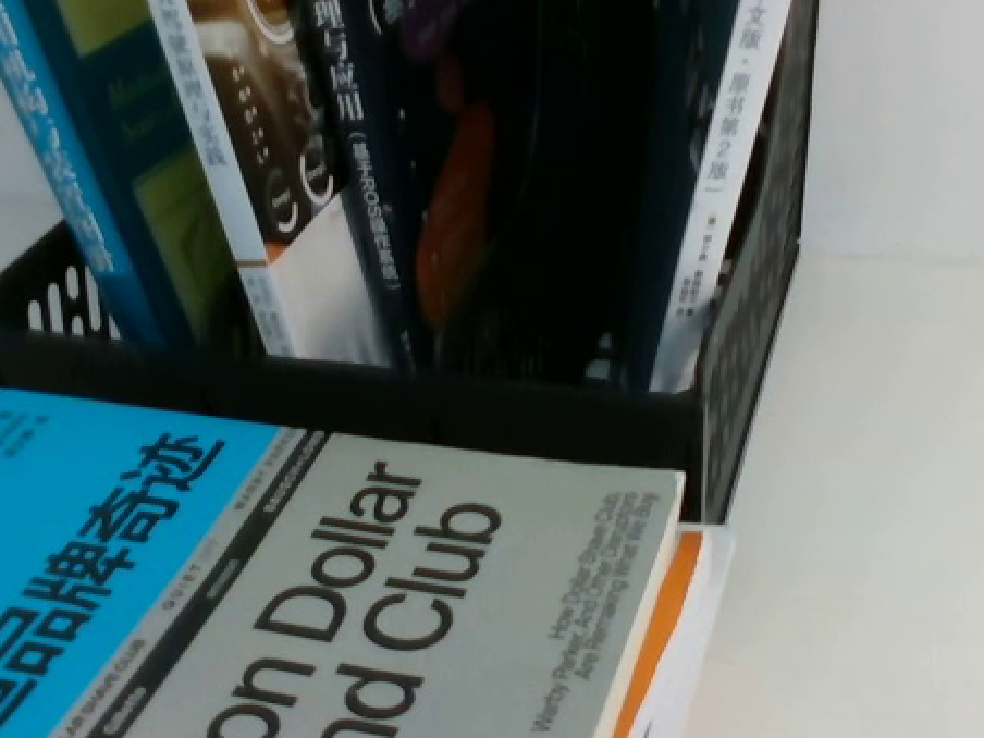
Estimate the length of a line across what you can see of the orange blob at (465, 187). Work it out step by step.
True size: about 9.4 cm
Opposite edges: (433, 329), (485, 104)
Size in the image = sqrt((485 - 433)^2 + (329 - 104)^2) = 231 px
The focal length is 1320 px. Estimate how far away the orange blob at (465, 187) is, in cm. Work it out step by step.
Depth = focal length * true size / size in the image = 1320 * 9.4 / 231 = 53.7 cm
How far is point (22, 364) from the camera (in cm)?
44.0
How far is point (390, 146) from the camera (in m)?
0.47
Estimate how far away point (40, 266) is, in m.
0.46
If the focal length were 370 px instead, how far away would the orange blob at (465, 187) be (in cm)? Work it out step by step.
Depth = focal length * true size / size in the image = 370 * 9.4 / 231 = 15.1 cm
